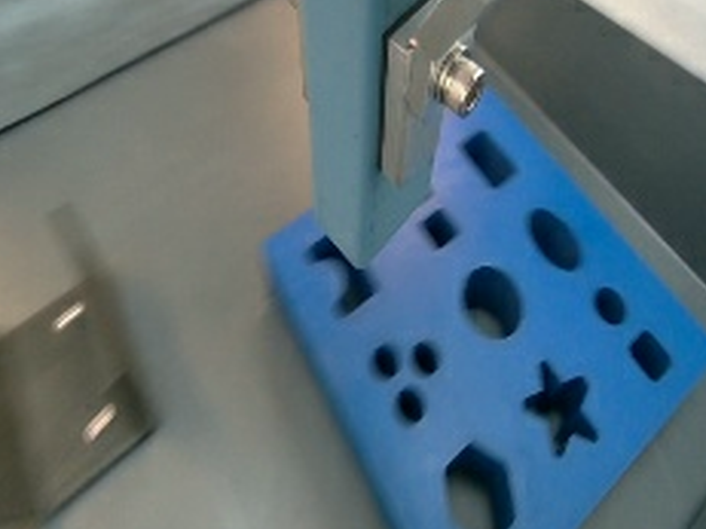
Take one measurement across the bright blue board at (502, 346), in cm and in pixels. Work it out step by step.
Physical span ~ 22.9 cm
Edges: (356, 442), (638, 258)
Span in the image = sqrt((638 - 356)**2 + (442 - 258)**2) = 337 px
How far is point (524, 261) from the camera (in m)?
0.347
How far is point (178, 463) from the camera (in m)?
0.335
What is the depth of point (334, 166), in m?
0.151
